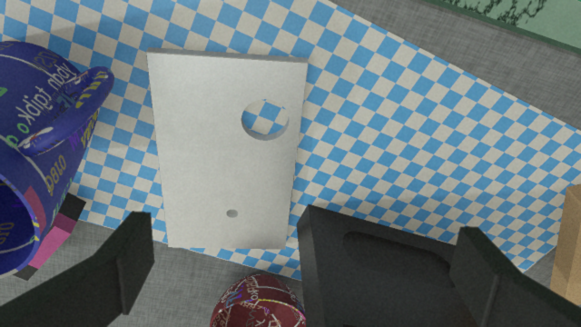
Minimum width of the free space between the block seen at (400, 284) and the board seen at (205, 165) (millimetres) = 8
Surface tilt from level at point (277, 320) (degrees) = 59
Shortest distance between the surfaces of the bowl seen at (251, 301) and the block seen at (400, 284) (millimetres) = 53
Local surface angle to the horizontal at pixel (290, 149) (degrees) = 0
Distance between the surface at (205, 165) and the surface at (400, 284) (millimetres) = 176
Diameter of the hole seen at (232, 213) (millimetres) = 10
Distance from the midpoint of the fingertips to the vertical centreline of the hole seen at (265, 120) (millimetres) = 53
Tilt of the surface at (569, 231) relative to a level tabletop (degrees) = 90
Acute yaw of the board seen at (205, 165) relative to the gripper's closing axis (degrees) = 88
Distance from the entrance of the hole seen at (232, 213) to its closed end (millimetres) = 5
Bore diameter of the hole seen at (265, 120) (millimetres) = 34
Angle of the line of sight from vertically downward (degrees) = 37
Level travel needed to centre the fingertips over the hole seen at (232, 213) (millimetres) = 146
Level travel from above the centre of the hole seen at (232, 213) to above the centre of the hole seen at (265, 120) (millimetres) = 93
